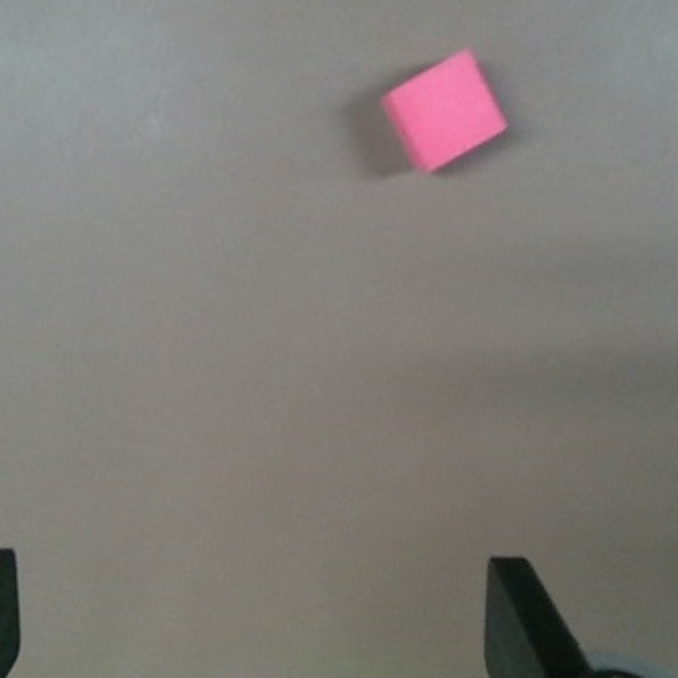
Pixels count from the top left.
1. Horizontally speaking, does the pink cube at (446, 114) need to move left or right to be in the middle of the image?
left
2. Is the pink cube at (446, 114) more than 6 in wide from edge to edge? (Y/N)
N
